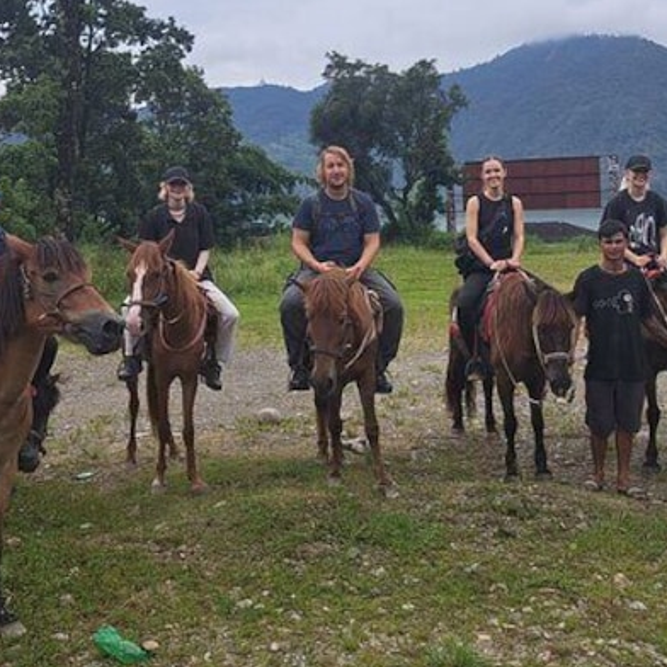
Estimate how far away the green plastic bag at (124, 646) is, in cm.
437.1
